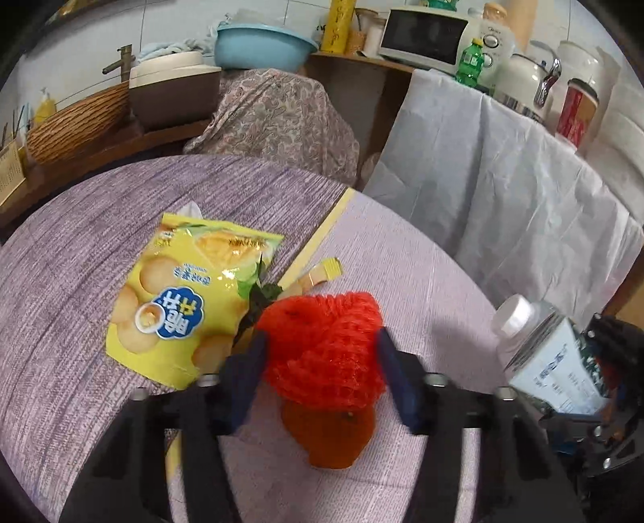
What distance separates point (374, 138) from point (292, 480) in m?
1.043

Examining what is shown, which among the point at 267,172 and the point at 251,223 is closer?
the point at 251,223

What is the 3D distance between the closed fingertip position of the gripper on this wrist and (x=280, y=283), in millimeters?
72

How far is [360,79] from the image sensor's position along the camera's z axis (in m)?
0.810

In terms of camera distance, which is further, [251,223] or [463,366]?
[251,223]

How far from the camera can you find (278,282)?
190mm

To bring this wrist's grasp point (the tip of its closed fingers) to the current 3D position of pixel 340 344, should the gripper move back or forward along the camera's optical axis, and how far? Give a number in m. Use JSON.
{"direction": "back", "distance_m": 0.022}

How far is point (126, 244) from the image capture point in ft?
0.601

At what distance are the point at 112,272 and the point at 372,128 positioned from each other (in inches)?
39.27

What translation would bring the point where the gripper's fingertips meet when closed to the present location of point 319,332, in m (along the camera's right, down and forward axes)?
(-0.001, -0.006, -0.020)

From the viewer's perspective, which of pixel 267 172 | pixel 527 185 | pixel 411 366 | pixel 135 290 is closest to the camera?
pixel 411 366

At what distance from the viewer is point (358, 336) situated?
0.369ft

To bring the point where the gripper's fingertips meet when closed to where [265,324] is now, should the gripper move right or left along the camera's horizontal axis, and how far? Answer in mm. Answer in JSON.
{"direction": "left", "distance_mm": 26}

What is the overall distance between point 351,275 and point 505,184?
45.9cm

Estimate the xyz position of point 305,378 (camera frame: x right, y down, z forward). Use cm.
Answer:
(-0.8, 5.0, 10.4)

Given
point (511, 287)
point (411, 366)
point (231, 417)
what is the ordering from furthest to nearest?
point (511, 287)
point (411, 366)
point (231, 417)

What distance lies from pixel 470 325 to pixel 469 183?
17.40 inches

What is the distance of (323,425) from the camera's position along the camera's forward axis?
106 millimetres

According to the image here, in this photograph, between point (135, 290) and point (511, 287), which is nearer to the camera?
point (135, 290)

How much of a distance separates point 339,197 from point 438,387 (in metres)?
0.249

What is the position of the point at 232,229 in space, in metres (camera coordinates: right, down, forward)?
(-0.068, -0.030, 0.176)

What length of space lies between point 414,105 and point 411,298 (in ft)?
1.879

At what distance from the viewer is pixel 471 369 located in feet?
0.541

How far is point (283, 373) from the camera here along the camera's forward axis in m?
0.107

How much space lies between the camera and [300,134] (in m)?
0.633

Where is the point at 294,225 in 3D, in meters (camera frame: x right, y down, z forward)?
(-0.028, -0.043, 0.238)

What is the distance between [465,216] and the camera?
1.720ft
